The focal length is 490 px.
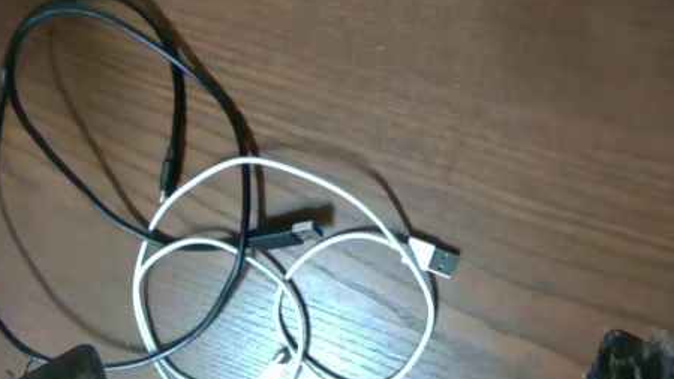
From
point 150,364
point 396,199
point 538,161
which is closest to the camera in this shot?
point 538,161

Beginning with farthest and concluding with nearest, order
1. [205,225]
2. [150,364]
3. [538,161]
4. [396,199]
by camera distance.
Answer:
[150,364] > [205,225] > [396,199] > [538,161]

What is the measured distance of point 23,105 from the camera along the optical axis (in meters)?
0.307

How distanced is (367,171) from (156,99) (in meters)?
0.130

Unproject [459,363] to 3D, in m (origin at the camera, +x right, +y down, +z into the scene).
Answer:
(0.063, 0.090, 0.248)

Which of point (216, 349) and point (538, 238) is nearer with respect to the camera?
point (538, 238)

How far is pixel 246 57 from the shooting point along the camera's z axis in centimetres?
26.3

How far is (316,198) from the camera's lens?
10.25 inches

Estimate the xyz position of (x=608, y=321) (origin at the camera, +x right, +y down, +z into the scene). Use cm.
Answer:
(12.9, 6.3, 22.7)

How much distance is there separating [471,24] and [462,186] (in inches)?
2.99

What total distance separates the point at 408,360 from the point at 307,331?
0.057m

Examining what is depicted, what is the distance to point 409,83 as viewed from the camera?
241 millimetres

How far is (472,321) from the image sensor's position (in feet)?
0.802

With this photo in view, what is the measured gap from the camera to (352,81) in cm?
24.9

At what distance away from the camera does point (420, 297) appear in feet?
0.822

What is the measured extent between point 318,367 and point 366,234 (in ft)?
0.273

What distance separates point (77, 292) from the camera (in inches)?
12.27

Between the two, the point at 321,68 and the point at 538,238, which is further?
the point at 321,68

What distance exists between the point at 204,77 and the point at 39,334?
21.5cm

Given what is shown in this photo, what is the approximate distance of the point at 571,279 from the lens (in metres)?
0.230

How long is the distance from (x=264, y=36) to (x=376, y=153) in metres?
0.086

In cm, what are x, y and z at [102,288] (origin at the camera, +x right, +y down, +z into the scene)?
(-15.0, 6.3, 30.6)

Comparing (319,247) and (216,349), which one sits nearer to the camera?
(319,247)
